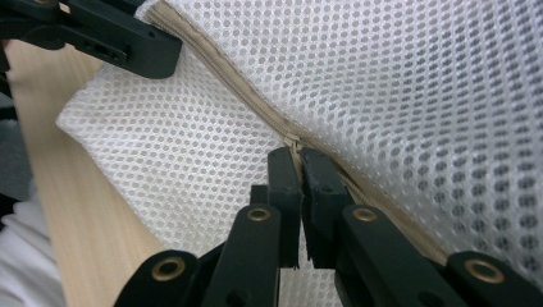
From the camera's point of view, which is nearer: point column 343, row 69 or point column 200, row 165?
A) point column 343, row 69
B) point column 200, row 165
A
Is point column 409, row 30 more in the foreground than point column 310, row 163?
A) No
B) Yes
A
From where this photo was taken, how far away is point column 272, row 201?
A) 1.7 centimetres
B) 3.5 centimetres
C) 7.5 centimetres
C
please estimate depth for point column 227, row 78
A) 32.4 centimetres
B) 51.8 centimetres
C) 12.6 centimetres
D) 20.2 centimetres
C
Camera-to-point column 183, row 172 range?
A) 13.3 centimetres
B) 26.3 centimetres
A
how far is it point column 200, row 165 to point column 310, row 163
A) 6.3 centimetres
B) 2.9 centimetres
A
